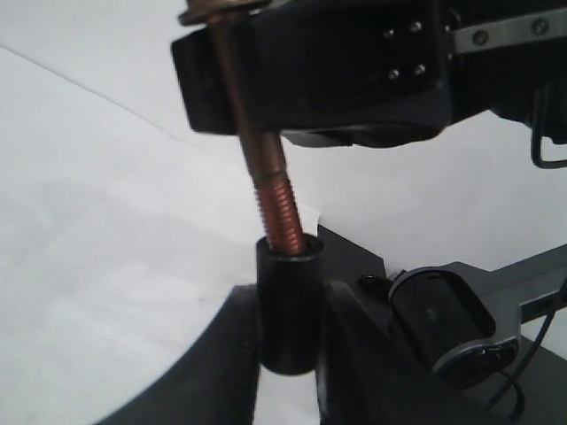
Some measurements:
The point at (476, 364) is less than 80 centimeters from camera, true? yes
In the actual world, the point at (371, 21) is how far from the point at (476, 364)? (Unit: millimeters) 326
